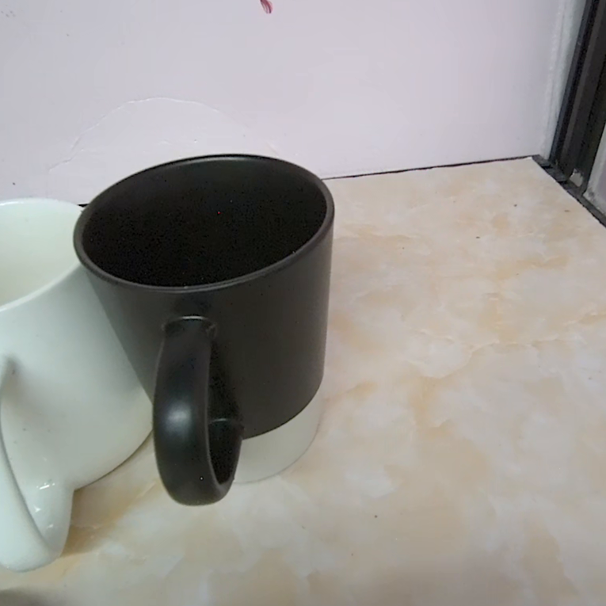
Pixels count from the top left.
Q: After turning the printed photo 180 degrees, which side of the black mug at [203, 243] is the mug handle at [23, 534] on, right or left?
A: Right
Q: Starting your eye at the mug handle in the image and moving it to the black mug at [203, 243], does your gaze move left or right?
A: Right
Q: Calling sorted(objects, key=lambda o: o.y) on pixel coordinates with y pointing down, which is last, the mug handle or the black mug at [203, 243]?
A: The mug handle
